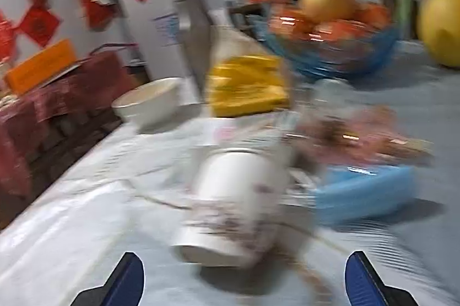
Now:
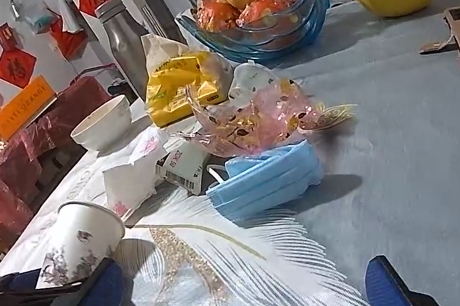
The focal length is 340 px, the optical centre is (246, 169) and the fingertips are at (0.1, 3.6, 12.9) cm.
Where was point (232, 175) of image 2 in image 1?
[332, 181]
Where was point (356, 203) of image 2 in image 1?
[443, 227]
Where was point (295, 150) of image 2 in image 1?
[399, 171]
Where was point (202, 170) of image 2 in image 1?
[286, 171]
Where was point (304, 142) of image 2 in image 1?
[403, 166]
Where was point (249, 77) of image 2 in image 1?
[334, 94]
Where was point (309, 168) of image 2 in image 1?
[407, 189]
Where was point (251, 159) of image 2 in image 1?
[355, 170]
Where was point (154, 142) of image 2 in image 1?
[231, 133]
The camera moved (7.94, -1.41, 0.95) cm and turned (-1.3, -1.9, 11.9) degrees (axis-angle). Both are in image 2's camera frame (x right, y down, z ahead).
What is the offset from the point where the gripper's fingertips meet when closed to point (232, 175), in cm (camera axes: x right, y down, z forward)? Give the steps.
Same point in image 1: (332, 181)
Lens distortion: small
Corrected for the turn = (332, 181) rotated by (1.3, 1.9, -11.9) degrees = (344, 154)
Shift in x = 344 − 232 = 112 px
Pixels from centre = 344 − 246 = 98 px
Depth = (focal length × move right − pixels from centre × move ahead) ÷ shift = (340 × 7.94 − 98 × 0.95) ÷ 112 = (2699.6 − 93.1) ÷ 112 = 2606.5 ÷ 112 = 23.3 cm
Right of the camera = (x − centre x) × depth ÷ focal length = (232 − 246) × 23.3 ÷ 340 = -1.0 cm
Down from the camera = (y − centre y) × depth ÷ focal length = (175 − 169) × 23.3 ÷ 340 = 0.4 cm
Offset = (right, down, depth) − fingertips = (-1.0, 0.4, 23.3) − (0.1, 3.6, 12.9) = (-1.1, -3.2, 10.4) cm
Between the fingers? no
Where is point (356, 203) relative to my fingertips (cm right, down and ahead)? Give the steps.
Same point in image 1: (443, 227)
Lens distortion: too large to triangulate
Depth by eye ≈ 18.7 cm
Right of the camera ≈ 6.3 cm
Down from the camera ≈ 2.0 cm
Offset = (right, down, depth) − fingertips = (6.3, 2.0, 18.7) − (0.1, 3.6, 12.9) = (6.2, -1.6, 5.8) cm
Between the fingers? no
